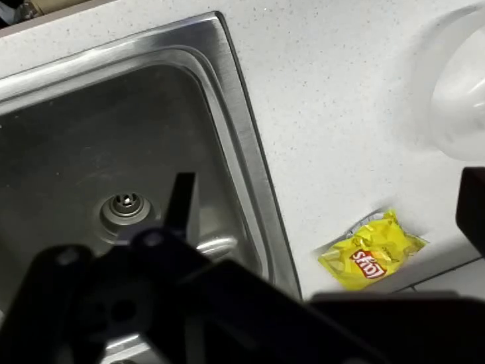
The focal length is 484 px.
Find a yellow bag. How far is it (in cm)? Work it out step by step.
Position in the image: (371, 248)
Opposite edges: (336, 279), (402, 228)
Apparent span = √((402 − 336)² + (279 − 228)²) = 83 px
Real span ≈ 13.1 cm
Distance = focal length × real span / apparent span = 484 × 13.1 / 83 = 76.4 cm
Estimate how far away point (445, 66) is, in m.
0.65
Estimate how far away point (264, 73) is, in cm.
58.8
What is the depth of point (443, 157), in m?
0.73
